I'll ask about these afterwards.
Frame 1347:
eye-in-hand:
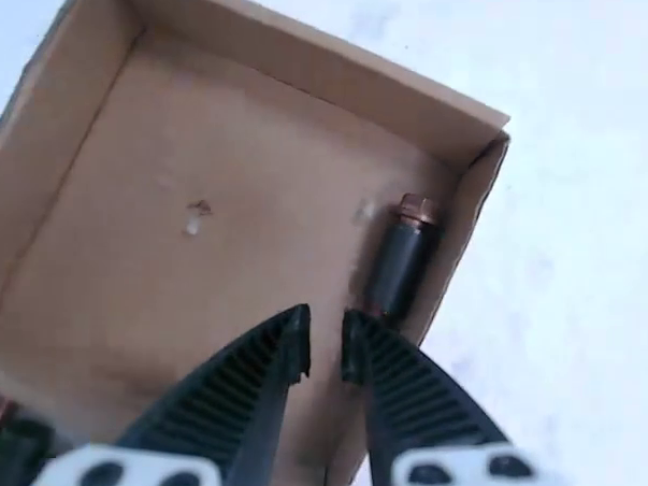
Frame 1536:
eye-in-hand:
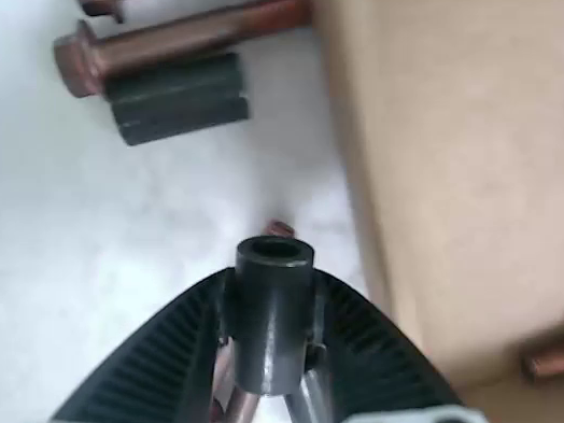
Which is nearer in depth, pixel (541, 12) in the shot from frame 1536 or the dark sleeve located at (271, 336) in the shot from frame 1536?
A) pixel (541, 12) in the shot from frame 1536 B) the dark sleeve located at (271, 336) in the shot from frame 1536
B
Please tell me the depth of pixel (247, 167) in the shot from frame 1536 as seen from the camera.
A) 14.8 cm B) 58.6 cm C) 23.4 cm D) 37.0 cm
A
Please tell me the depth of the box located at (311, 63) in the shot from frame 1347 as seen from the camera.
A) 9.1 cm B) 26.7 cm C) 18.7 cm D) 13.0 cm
C
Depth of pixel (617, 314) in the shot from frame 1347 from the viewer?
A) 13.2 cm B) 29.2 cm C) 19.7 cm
C
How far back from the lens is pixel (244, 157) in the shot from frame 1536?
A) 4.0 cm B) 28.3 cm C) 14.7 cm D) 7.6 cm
C
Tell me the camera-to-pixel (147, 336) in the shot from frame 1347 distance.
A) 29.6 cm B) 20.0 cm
B
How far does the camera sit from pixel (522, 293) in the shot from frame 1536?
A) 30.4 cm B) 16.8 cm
B
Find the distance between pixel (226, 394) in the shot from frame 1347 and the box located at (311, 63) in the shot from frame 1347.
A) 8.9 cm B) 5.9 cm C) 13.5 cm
C
